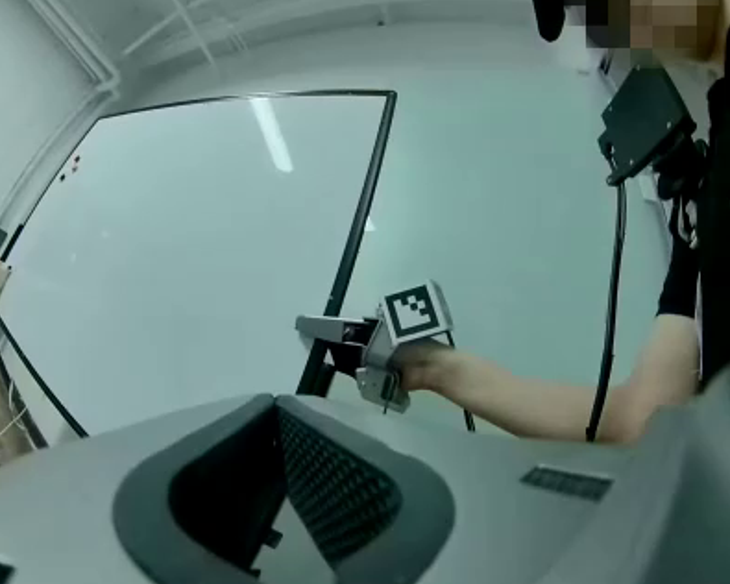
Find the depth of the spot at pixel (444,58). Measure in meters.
1.30 m

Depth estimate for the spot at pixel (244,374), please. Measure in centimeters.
38 cm

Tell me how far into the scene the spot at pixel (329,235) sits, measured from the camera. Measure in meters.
0.44 m

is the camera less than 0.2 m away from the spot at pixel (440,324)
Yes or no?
no

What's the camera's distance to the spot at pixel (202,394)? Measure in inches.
14 in

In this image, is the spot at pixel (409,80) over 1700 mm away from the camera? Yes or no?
no

